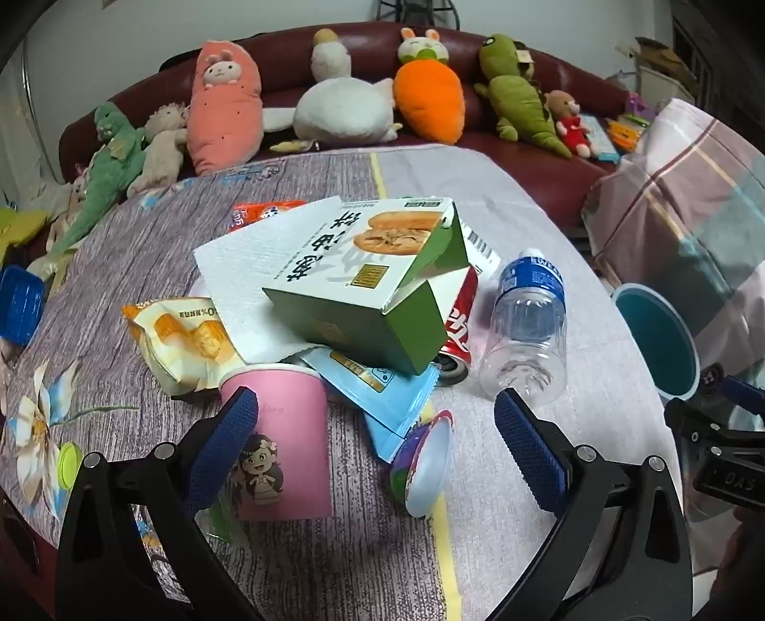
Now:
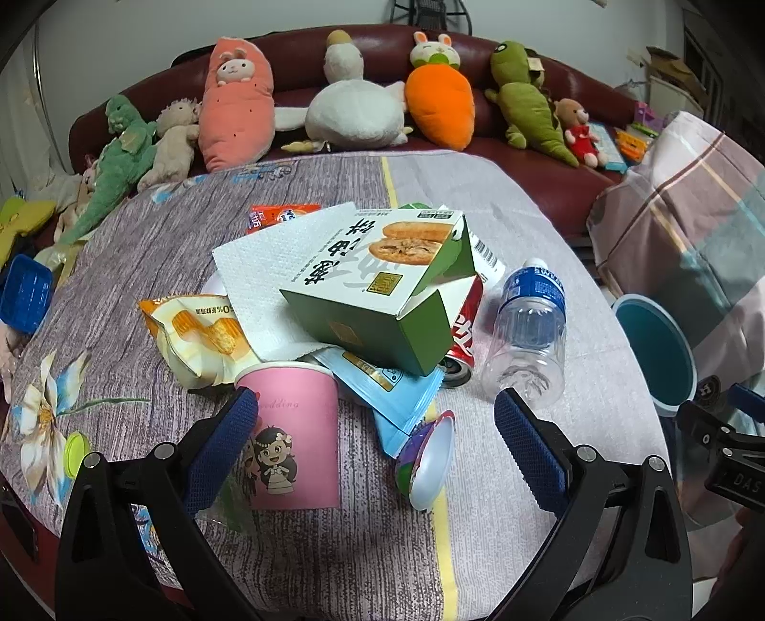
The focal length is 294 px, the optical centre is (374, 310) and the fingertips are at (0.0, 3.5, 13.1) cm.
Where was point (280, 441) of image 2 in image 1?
[265, 448]
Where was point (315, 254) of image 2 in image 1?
[298, 250]
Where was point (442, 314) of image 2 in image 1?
[433, 307]
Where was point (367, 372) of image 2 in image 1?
[356, 372]
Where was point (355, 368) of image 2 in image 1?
[343, 369]
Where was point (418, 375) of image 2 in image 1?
[410, 374]
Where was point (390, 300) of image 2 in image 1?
[375, 293]
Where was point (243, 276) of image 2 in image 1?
[226, 276]
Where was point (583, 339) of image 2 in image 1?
[583, 331]
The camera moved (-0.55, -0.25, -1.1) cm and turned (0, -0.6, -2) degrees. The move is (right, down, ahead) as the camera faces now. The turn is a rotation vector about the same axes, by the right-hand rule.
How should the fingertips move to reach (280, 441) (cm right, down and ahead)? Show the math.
In image 1: (265, 448)
Lens distortion: too large to triangulate
Depth ~ 14.0 cm
Right of the camera ~ -5.0 cm
Down from the camera ~ 7.0 cm
From the fingertips = (right, down, depth) - fingertips = (-5.0, 7.0, 14.0) - (0.0, 3.5, 13.1) = (-5.0, 3.5, 0.9) cm
Between the fingers? no
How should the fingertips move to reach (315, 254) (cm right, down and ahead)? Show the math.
In image 1: (298, 250)
Lens distortion: small
Corrected for the turn = (298, 250) rotated by (0, 0.6, 2) degrees = (303, 248)
Disparity in x = 303 - 315 = -12 px
Pixels from centre = 303 - 374 = -71 px
Depth = (focal length * move right - pixels from centre * move ahead) / disparity = (294 * (-0.55) - (-71) * (-1.1)) / (-12) = (-161.7 - 78.1) / (-12) = -239.8 / (-12) = 20.0 cm
Right of the camera = (x - centre x) * depth / focal length = (315 - 374) * 20.0 / 294 = -4.0 cm
Down from the camera = (y - centre y) * depth / focal length = (254 - 310) * 20.0 / 294 = -3.8 cm
From the fingertips = (right, down, depth) - fingertips = (-4.0, -3.8, 20.0) - (0.0, 3.5, 13.1) = (-4.0, -7.3, 6.9) cm
Between the fingers? no
